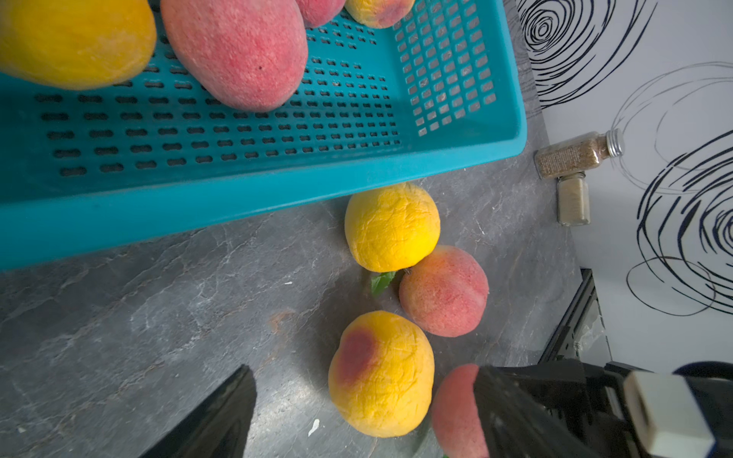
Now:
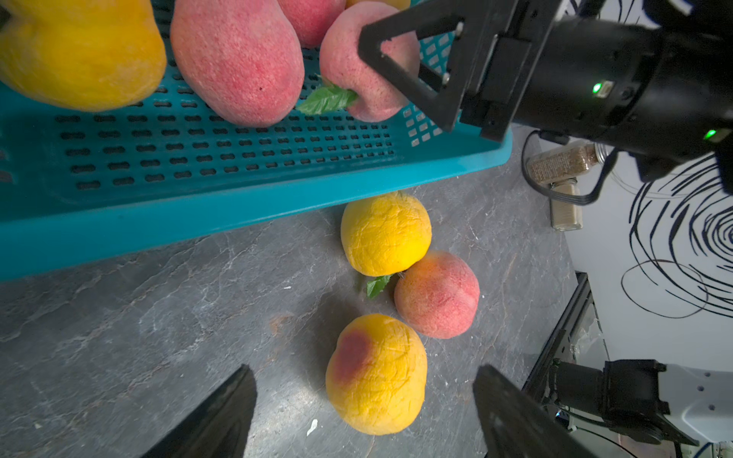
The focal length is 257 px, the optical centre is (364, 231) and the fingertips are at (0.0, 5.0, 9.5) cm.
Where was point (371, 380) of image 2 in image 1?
[377, 382]
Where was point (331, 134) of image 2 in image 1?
[335, 121]
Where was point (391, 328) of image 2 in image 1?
[398, 327]
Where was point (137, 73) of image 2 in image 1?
[122, 46]
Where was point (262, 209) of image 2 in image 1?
[262, 200]
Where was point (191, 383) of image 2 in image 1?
[186, 383]
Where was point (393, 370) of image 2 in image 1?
[399, 371]
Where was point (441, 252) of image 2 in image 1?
[449, 247]
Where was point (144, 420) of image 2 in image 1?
[137, 422]
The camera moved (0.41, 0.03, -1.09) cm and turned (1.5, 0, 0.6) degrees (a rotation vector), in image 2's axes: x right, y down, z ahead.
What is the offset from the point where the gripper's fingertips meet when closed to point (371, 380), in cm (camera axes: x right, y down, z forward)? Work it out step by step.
In image 1: (377, 382)
Lens distortion: small
With the camera's turn undone = (377, 382) rotated by (-1.5, 0, -0.6) degrees = (379, 391)
Shift in y = 391 - 380 = 11 px
Pixels from centre = 391 - 231 = 160 px
Depth = (focal length × move down - pixels from centre × move ahead) / shift = (257 × 0.03 - 160 × (-1.09)) / 11 = (7.71 - (-174.4)) / 11 = 182.11 / 11 = 16.6 cm
Right of the camera ≈ 0.5 cm
Down from the camera ≈ 9.1 cm
Offset = (right, down, depth) - fingertips = (0.5, 9.1, 16.6) - (0.0, 5.0, 9.5) = (0.5, 4.1, 7.1) cm
Between the fingers? no
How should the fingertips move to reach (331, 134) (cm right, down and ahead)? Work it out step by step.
In image 1: (335, 121)
Lens distortion: small
With the camera's turn undone = (335, 121) rotated by (-1.5, 0, -0.6) degrees = (334, 129)
Shift in y = 129 - 134 = -5 px, too small to triangulate
Depth by eye ≈ 24.4 cm
Right of the camera ≈ -3.1 cm
Down from the camera ≈ -8.6 cm
Offset = (right, down, depth) - fingertips = (-3.1, -8.6, 24.4) - (0.0, 5.0, 9.5) = (-3.1, -13.6, 14.9) cm
Between the fingers? no
